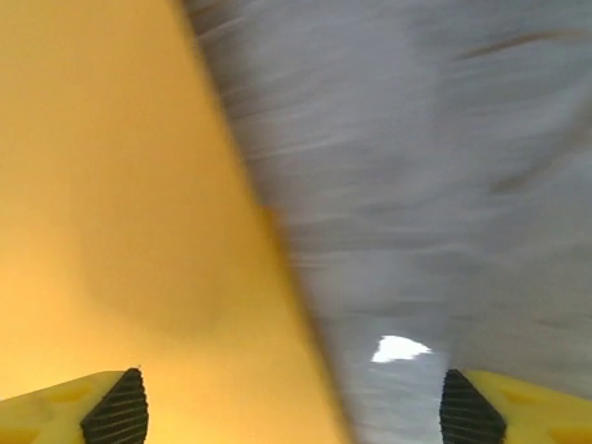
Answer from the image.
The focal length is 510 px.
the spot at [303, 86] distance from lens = 9.0 cm
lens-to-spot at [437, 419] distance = 10.2 cm
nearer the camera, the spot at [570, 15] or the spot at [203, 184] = the spot at [570, 15]
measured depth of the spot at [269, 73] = 9.1 cm
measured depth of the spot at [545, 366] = 9.2 cm
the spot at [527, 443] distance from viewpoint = 6.5 cm
